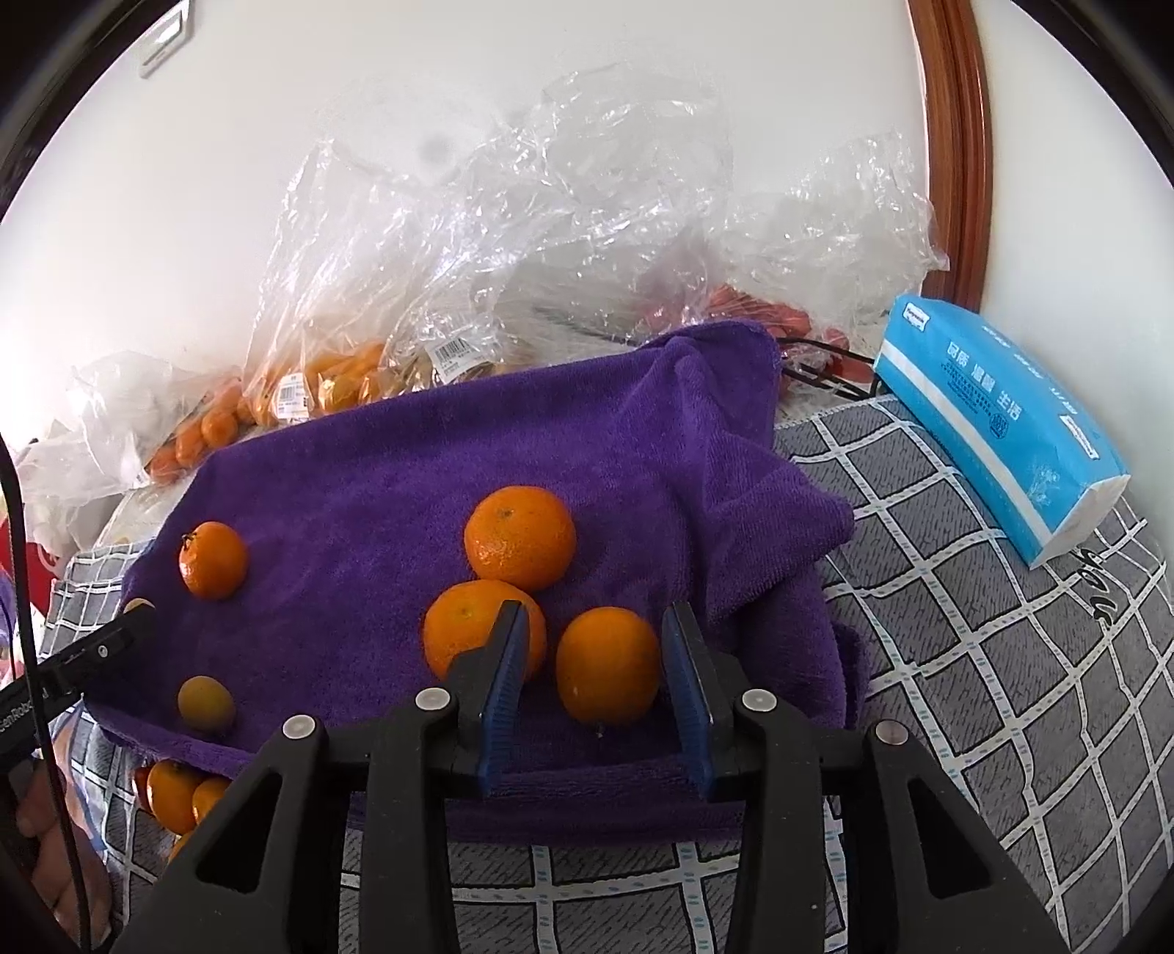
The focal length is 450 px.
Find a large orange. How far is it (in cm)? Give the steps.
Location: (519, 534)
Edges: (468, 520), (574, 552)
Apparent size = sqrt((574 - 468)^2 + (552 - 520)^2) = 111 px
True size: about 4.1 cm
Depth = focal length * true size / apparent size = 450 * 4.1 / 111 = 16.6 cm
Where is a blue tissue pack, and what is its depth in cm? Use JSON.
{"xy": [947, 352], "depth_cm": 16.7}
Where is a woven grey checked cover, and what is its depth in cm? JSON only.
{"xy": [927, 558], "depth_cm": 14.8}
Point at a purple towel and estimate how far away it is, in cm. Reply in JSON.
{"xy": [352, 508], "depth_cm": 21.9}
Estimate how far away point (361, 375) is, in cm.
29.8
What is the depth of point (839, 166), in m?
0.24
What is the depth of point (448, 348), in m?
0.27
